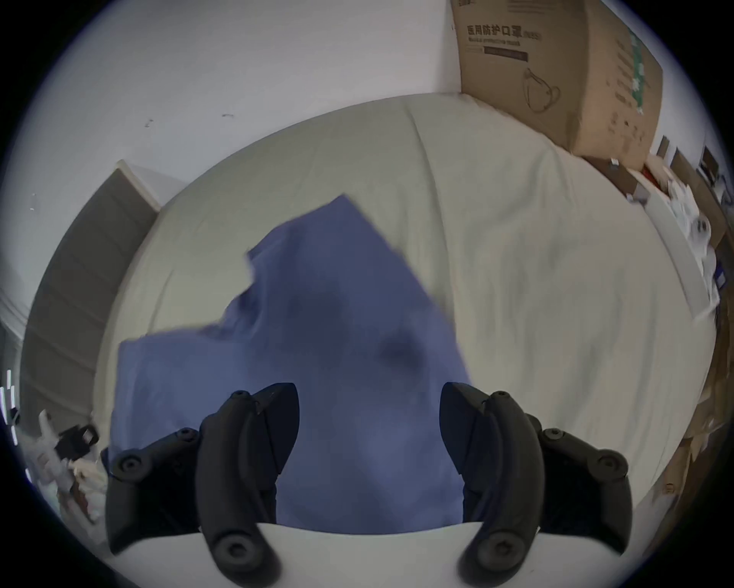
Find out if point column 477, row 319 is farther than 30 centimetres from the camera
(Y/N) N.
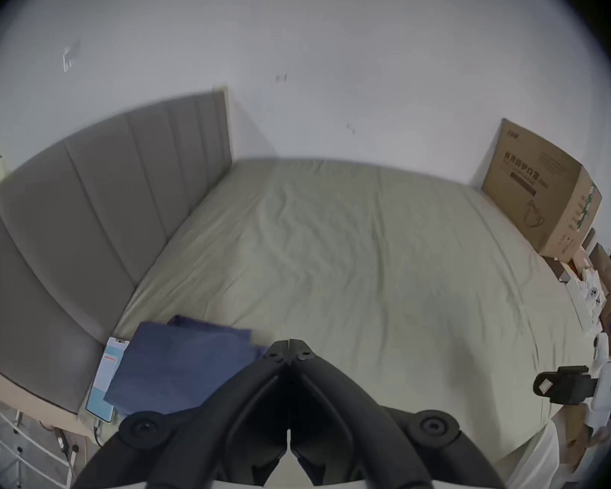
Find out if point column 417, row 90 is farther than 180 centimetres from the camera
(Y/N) N.
